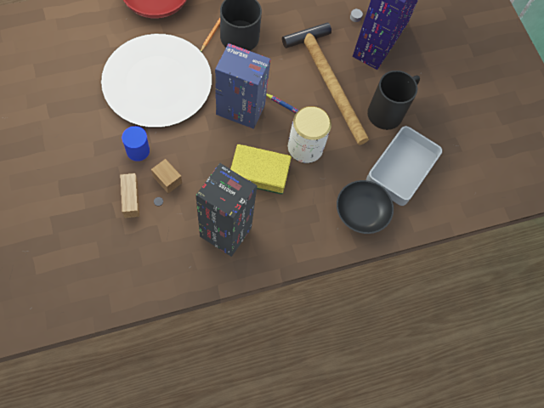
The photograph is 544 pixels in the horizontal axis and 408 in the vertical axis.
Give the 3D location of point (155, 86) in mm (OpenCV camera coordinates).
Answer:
(-249, -252, 1307)

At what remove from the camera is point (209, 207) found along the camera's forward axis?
101.2 centimetres

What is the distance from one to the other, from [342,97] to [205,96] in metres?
0.290

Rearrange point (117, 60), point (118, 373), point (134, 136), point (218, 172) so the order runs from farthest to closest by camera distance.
point (118, 373) > point (117, 60) > point (134, 136) > point (218, 172)

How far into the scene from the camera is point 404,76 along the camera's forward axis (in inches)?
49.23

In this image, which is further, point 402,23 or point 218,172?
point 402,23

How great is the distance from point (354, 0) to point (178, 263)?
0.746m

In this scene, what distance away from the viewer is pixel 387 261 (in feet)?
7.166

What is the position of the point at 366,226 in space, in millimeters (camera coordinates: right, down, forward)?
(187, 45, 1220)

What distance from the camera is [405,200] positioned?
4.013 ft

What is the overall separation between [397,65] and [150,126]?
0.564m

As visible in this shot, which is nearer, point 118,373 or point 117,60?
point 117,60

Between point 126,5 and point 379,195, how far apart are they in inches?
28.15

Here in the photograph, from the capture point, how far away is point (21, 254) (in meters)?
1.151

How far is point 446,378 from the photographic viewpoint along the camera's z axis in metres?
2.046

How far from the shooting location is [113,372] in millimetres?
1969

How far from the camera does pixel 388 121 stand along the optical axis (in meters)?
1.283

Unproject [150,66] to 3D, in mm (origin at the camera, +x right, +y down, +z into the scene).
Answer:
(-263, -298, 1324)

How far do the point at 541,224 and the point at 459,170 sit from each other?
1168mm

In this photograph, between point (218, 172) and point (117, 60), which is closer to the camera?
point (218, 172)

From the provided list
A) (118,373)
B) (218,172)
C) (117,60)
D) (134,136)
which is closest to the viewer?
(218,172)

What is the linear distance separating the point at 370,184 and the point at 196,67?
0.450 m

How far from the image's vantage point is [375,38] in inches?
50.75
